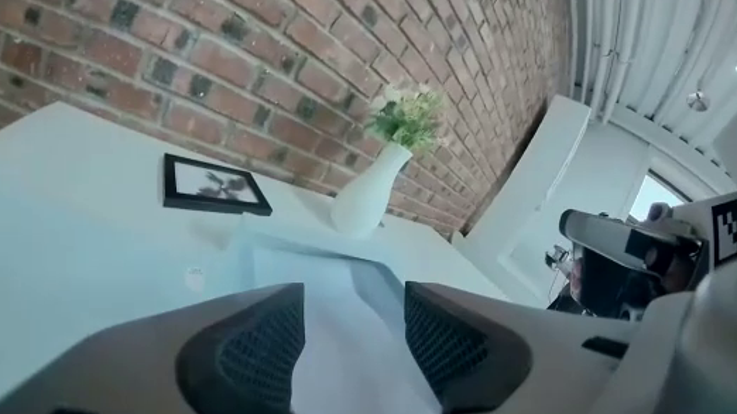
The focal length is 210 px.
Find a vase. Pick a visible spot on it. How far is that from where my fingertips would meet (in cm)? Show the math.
Where the fingertips would meet: pixel (372, 277), depth ≈ 11.0 cm
Vase: pixel (357, 209), depth ≈ 40.0 cm
Ahead = object depth - fingertip depth = 40.0 - 11.0 = 29.0 cm
Right of the fingertips ≈ -0.7 cm
Down from the fingertips ≈ 0.4 cm
Total distance = sqrt(ahead^2 + right^2 + down^2) = sqrt(29.0^2 + (-0.7)^2 + 0.4^2) = 29.0 cm
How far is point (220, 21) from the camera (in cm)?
26.6
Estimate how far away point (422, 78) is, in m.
0.549
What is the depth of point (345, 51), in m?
0.406
